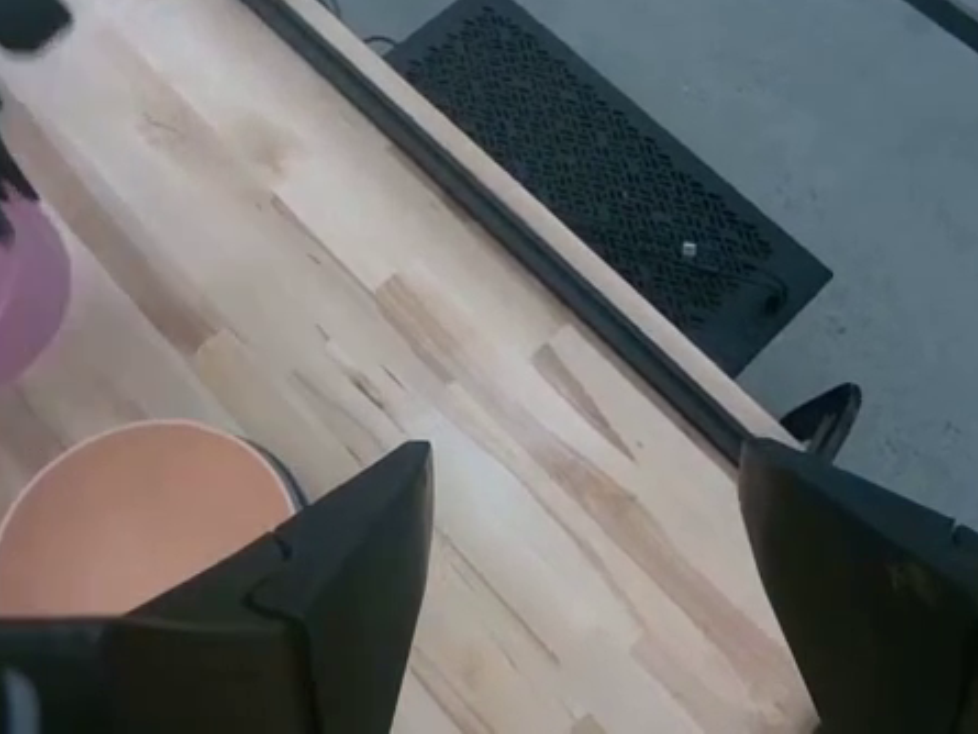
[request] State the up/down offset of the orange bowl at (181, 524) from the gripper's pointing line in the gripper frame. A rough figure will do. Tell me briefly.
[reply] Should be 8 inches down.
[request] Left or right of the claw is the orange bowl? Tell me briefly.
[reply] Easy: left.
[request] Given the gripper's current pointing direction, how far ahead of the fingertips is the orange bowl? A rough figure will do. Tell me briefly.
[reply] About 11 inches along the axis.
